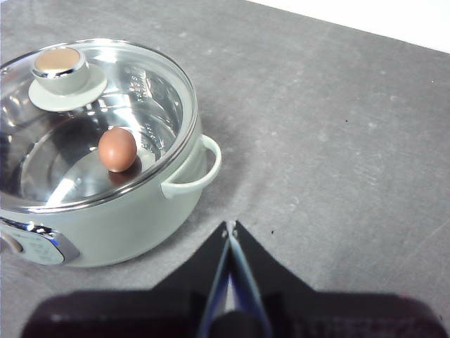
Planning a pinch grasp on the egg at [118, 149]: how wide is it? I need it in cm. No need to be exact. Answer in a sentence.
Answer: A gripper closing on the egg at [118, 149] needs an opening of about 4 cm.
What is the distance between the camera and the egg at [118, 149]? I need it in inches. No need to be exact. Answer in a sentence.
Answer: Measured from the camera, the egg at [118, 149] is 14 in away.
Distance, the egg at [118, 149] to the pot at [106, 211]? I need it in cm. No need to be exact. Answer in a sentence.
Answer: The real-world distance between the egg at [118, 149] and the pot at [106, 211] is approximately 11 cm.
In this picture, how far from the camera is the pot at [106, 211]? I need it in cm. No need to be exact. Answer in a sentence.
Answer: The distance from the camera to the pot at [106, 211] is 27 cm.
